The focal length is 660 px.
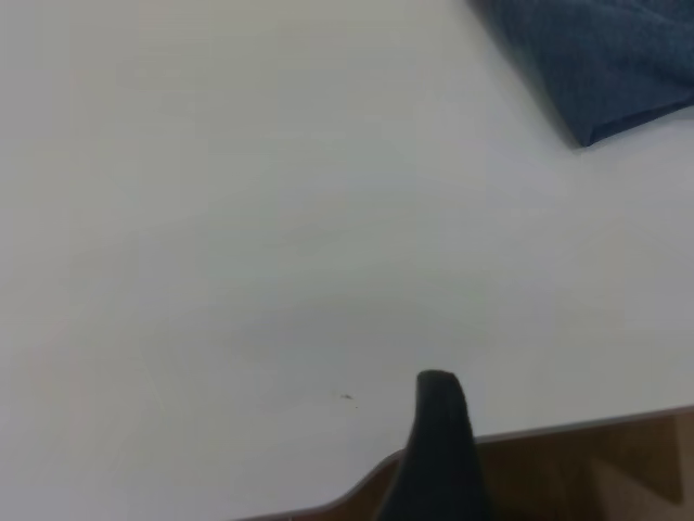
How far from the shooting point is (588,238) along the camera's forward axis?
0.457 m

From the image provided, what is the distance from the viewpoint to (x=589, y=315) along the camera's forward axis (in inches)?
16.71

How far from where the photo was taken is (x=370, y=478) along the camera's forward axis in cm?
37.4

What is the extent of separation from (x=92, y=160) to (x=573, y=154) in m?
0.357

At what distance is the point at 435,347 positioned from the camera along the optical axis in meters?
0.416

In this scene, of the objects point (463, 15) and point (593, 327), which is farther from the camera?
point (463, 15)

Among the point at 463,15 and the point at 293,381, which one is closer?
the point at 293,381

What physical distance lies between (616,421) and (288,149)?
294 millimetres

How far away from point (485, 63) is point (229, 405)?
0.346 m

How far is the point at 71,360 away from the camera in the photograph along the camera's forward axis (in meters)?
0.419

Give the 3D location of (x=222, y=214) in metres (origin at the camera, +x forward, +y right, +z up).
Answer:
(0.475, -0.094, 0.039)

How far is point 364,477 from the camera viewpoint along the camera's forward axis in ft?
1.227

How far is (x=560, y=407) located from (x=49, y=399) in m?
0.305

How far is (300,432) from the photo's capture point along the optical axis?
1.279 ft

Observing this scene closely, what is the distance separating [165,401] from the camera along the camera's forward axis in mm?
404

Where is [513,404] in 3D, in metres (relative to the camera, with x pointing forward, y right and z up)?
(0.394, 0.094, -0.080)

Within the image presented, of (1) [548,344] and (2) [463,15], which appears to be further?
(2) [463,15]

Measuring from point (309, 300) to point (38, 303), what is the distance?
0.178 meters

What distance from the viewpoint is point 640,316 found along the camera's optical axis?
423 millimetres

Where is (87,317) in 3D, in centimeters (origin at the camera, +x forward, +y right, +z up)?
(43.5, -17.3, -3.2)

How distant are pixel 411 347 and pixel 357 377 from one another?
3.9 centimetres
